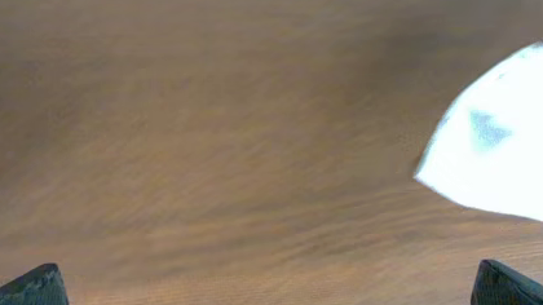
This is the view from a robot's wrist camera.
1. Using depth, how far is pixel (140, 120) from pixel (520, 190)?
About 29.0 cm, straight-line.
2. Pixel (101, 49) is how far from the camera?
32.6 cm or so.
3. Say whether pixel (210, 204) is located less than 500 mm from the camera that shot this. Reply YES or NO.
YES
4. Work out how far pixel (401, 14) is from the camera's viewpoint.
About 35.9 cm.
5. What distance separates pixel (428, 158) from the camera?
Estimated at 31.8 cm.
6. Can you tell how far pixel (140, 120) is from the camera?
Around 31.0 cm.
